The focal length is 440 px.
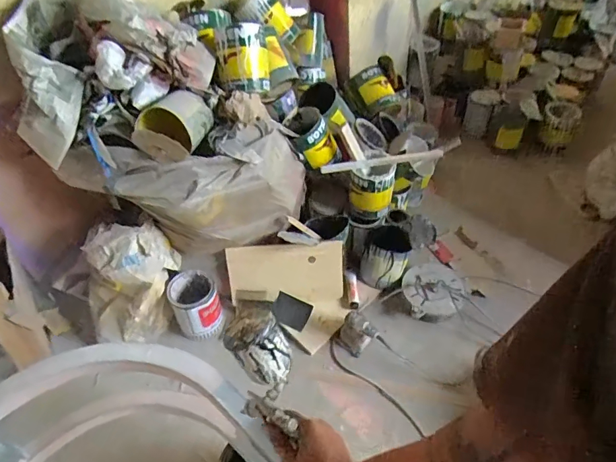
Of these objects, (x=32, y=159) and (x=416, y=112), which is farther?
(x=416, y=112)

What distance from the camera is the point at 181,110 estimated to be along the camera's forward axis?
1.28 meters

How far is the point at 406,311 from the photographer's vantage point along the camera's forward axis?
5.107ft

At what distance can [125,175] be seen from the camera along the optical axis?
4.091ft

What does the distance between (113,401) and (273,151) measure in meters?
0.88

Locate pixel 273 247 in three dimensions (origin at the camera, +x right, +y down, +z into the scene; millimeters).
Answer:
(-121, 58, 1515)

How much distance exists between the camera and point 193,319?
1.52m

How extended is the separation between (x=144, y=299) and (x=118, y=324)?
123 millimetres

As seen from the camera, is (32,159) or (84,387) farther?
(32,159)

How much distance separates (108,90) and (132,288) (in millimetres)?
638

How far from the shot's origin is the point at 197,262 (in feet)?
5.22

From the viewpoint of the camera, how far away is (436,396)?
1378mm

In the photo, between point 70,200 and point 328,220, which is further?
point 328,220

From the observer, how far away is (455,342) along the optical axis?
60.34 inches

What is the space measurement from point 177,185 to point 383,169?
70.2cm

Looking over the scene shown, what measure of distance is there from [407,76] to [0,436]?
207.8 centimetres

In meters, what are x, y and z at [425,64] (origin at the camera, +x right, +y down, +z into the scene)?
(0.579, -0.821, 2.151)

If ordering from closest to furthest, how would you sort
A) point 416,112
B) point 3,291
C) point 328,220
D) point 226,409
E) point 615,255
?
point 615,255 → point 226,409 → point 3,291 → point 328,220 → point 416,112

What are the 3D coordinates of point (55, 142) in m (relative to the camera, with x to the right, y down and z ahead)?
(-0.704, -0.247, 1.218)

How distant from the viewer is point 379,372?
56.60 inches

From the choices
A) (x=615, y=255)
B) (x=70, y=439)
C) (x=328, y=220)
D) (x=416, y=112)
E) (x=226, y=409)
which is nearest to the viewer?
(x=615, y=255)

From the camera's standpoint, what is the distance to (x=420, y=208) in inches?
79.18

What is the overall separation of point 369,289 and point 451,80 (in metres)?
1.28
